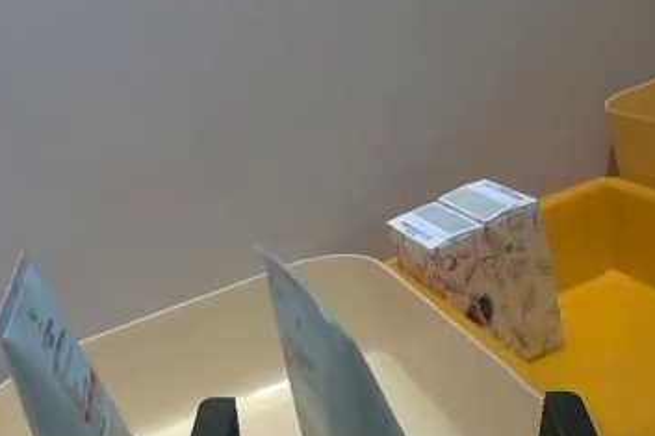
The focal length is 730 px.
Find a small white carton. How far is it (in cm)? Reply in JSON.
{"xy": [505, 212], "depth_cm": 40.6}
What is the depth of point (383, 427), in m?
0.20
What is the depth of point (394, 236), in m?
0.44
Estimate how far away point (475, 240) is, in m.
0.40
